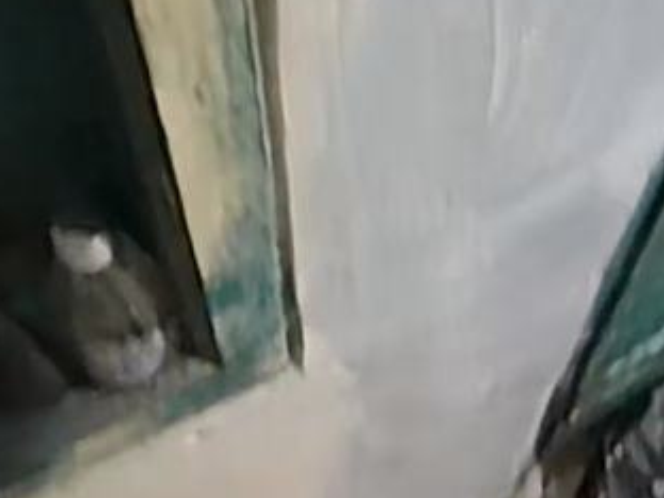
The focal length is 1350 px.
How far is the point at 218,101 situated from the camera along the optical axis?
1.721ft

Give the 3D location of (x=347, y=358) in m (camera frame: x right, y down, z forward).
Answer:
(0.011, 0.073, 0.903)

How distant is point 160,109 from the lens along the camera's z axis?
511 mm

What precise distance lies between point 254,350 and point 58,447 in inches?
4.86

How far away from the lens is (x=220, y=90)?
0.520m

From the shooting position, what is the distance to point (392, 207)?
2.267 ft

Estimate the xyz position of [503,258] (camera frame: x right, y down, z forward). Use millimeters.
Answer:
(110, 6, 863)

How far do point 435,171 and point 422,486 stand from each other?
68.7 centimetres

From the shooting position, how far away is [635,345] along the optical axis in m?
1.340

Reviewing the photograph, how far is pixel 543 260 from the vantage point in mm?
900

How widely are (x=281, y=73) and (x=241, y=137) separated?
45mm

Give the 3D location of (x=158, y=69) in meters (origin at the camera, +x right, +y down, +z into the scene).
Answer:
(-0.061, -0.064, 0.487)

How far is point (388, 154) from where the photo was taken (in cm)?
62.6

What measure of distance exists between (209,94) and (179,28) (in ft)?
0.162

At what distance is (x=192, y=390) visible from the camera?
0.793 meters

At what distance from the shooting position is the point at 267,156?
0.579 meters
